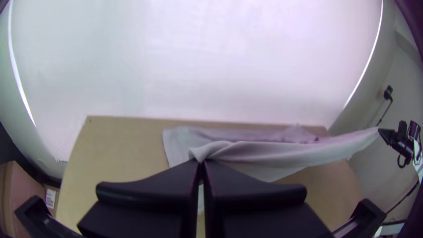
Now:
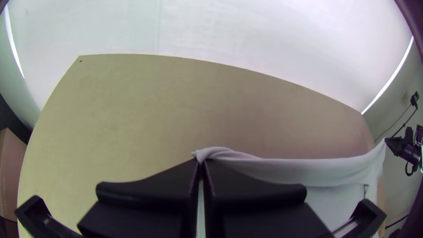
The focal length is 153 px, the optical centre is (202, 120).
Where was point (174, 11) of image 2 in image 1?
[151, 88]
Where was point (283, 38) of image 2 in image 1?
[229, 93]
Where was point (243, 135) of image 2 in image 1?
hidden
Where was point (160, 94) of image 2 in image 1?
[148, 147]
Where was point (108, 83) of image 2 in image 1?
[115, 139]
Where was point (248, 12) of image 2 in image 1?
[200, 82]
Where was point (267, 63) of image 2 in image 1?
[220, 112]
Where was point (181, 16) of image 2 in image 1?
[156, 91]
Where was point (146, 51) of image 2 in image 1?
[135, 114]
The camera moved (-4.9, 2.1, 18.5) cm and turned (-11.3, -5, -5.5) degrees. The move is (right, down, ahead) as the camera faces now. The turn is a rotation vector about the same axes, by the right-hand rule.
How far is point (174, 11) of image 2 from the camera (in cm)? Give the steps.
Match in image 1: (151, 88)
Lens distortion: too large to triangulate
Estimated depth: about 24.6 cm
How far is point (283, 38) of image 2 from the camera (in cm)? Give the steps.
Match in image 1: (229, 93)
Lens distortion: too large to triangulate
Estimated depth: about 29.4 cm
